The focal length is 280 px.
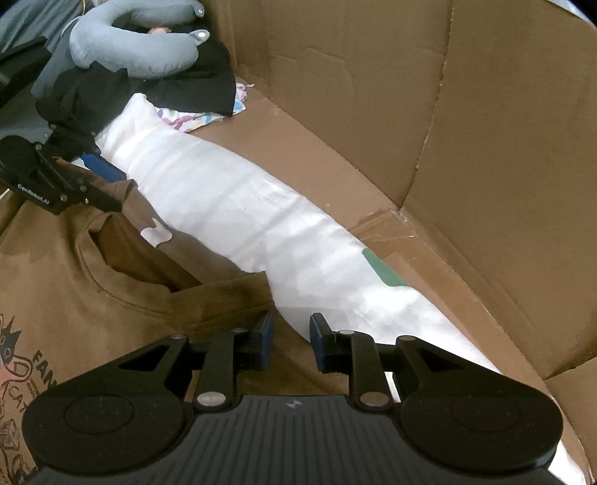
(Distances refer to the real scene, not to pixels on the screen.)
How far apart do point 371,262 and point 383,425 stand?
15.3 cm

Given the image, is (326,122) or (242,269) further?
(326,122)

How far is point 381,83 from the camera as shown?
0.195 m

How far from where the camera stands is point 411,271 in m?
0.204

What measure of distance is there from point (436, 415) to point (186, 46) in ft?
1.678

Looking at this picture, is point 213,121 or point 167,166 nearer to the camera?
point 167,166

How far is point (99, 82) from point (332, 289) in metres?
0.397

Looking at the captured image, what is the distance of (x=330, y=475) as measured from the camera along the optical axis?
0.035m

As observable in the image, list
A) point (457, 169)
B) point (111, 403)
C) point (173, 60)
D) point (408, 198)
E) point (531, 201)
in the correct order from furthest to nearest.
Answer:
point (173, 60), point (408, 198), point (457, 169), point (531, 201), point (111, 403)

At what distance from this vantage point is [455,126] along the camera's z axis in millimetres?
155

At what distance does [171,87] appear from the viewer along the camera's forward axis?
12.45 inches

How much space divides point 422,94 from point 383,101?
0.045 m

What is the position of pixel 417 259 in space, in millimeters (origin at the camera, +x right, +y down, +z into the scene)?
(96, 4, 211)

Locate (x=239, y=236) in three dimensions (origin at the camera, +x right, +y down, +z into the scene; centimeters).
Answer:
(-4.4, -1.3, 19.8)

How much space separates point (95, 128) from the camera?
0.840 feet

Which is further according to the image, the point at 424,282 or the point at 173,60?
the point at 173,60

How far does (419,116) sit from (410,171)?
0.050 m

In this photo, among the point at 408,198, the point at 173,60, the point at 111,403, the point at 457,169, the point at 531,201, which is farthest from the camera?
the point at 173,60

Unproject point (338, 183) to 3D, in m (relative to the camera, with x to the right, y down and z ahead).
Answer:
(0.038, -0.071, 0.270)

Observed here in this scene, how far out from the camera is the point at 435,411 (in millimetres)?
48

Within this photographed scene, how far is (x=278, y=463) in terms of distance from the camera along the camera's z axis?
0.124ft

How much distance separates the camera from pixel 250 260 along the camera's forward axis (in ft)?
0.614
